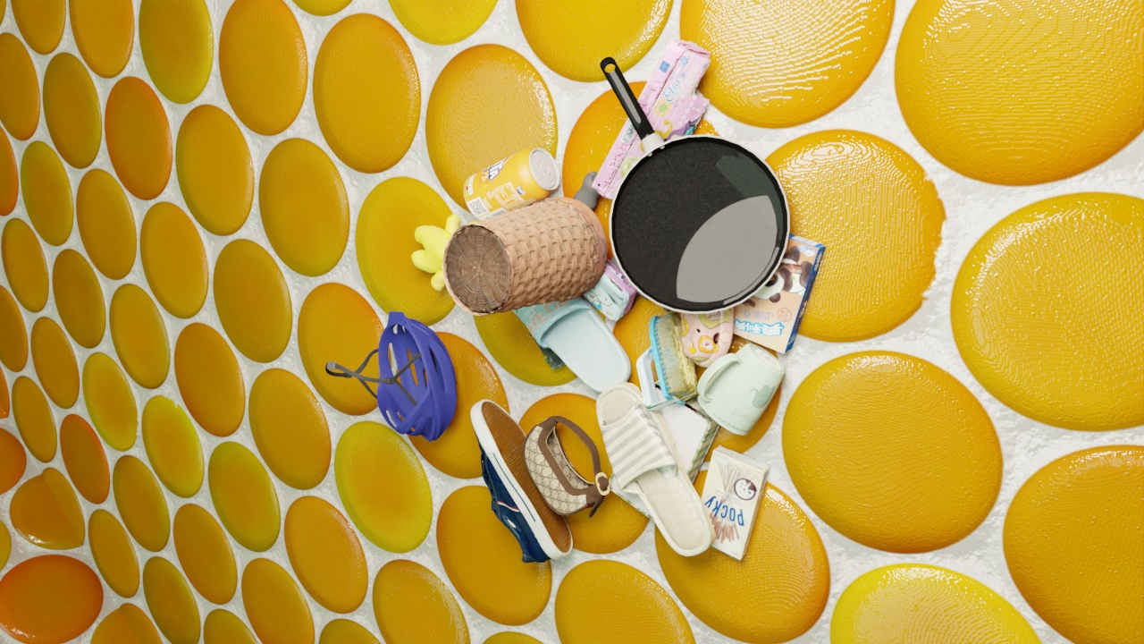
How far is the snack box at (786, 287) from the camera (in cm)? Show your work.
Edges: (798, 236), (757, 344)
Actual size across the line of sight: about 15.3 cm
Size in pixels = sqrt((798 - 757)^2 + (344 - 236)^2) = 116 px
Focal length: about 820 px
Depth = focal length * actual size / size in pixels = 820 * 15.3 / 116 = 108.2 cm
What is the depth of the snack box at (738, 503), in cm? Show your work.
Edges: (742, 455), (715, 548)
Actual size across the line of sight: about 14.2 cm
Size in pixels = sqrt((742 - 715)^2 + (548 - 455)^2) = 97 px
Depth = focal length * actual size / size in pixels = 820 * 14.2 / 97 = 120.0 cm
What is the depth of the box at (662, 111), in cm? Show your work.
Edges: (700, 46), (609, 199)
Actual size across the line of sight: about 24.0 cm
Size in pixels = sqrt((700 - 609)^2 + (199 - 46)^2) = 178 px
Depth = focal length * actual size / size in pixels = 820 * 24.0 / 178 = 110.6 cm
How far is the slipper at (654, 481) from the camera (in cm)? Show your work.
Edges: (609, 388), (687, 557)
Actual size across the line of sight: about 27.0 cm
Size in pixels = sqrt((687 - 609)^2 + (557 - 388)^2) = 186 px
Depth = focal length * actual size / size in pixels = 820 * 27.0 / 186 = 119.0 cm
